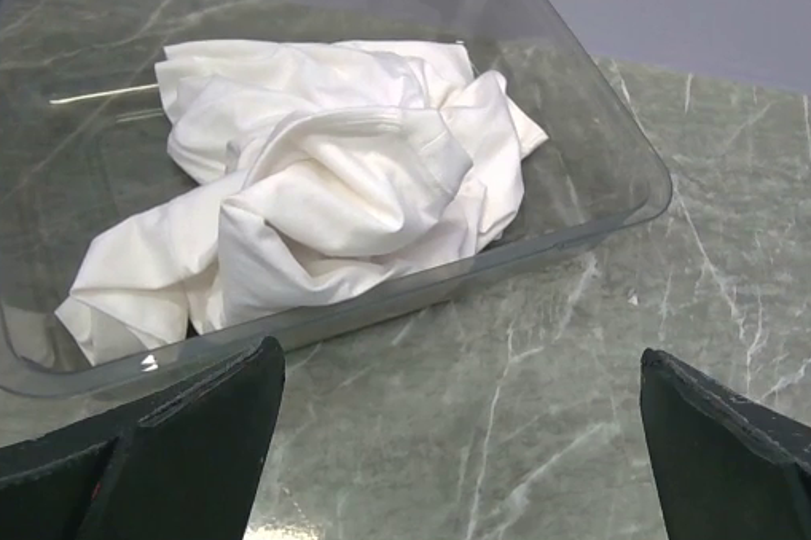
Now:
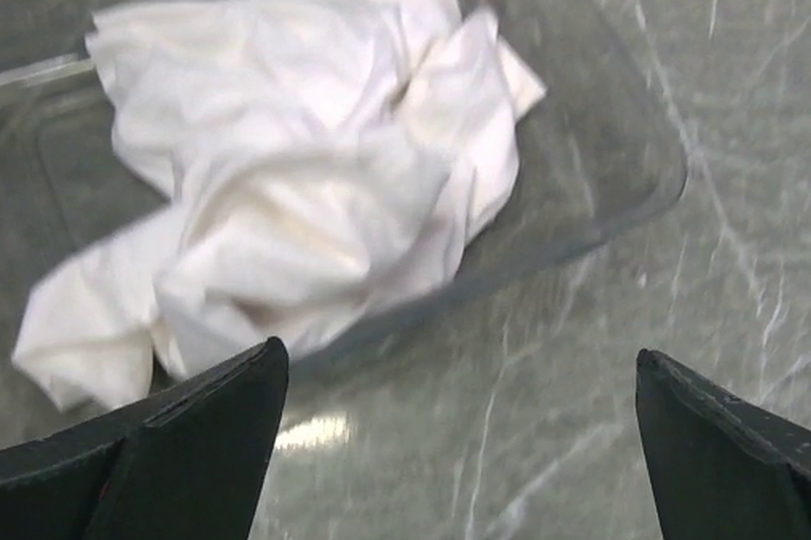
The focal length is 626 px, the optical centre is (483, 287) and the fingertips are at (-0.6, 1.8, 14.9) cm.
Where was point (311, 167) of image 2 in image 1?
[358, 137]
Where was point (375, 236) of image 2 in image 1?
[408, 203]
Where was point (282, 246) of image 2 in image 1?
[331, 196]
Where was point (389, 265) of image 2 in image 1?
[417, 234]
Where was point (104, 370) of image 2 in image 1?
[147, 315]
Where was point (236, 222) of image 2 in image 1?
[292, 171]
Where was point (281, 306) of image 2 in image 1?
[322, 252]
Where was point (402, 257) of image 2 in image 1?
[427, 232]
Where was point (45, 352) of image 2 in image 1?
[99, 290]
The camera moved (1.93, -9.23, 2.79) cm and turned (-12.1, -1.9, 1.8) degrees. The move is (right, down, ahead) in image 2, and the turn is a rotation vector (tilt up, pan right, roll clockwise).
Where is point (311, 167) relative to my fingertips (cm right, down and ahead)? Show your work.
Match in image 1: (358, 137)
Lens distortion: small
With the camera's turn undone = (358, 137) rotated by (12.1, 1.9, -1.8) degrees = (364, -7)
Shift in y = -7 - 167 = -174 px
Pixels from centre = -7 - 287 = -294 px
Depth = (focal length × move down - pixels from centre × move ahead) / shift = (626 × (-9.23) - (-294) × 2.79) / (-174) = (-5777.98 - (-820.26)) / (-174) = -4957.72 / (-174) = 28.5 cm
Right of the camera = (x - centre x) × depth / focal length = (311 - 483) × 28.5 / 626 = -7.8 cm
Down from the camera = (y - centre y) × depth / focal length = (167 - 287) × 28.5 / 626 = -5.5 cm
From the fingertips = (right, down, depth) - fingertips = (-7.8, -5.5, 28.5) - (-0.6, 1.8, 14.9) = (-7.2, -7.3, 13.6) cm
Between the fingers? no
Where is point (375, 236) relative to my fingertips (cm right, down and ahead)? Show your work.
Match in image 1: (408, 203)
Lens distortion: small
With the camera's turn undone = (408, 203) rotated by (12.1, 1.9, -1.8) degrees = (421, 65)
Shift in y = 65 - 236 = -171 px
Pixels from centre = 65 - 287 = -222 px
Depth = (focal length × move down - pixels from centre × move ahead) / shift = (626 × (-9.23) - (-222) × 2.79) / (-171) = (-5777.98 - (-619.38)) / (-171) = -5158.6 / (-171) = 30.2 cm
Right of the camera = (x - centre x) × depth / focal length = (375 - 483) × 30.2 / 626 = -5.2 cm
Down from the camera = (y - centre y) × depth / focal length = (236 - 287) × 30.2 / 626 = -2.5 cm
From the fingertips = (right, down, depth) - fingertips = (-5.2, -2.5, 30.2) - (-0.6, 1.8, 14.9) = (-4.6, -4.3, 15.3) cm
Between the fingers? no
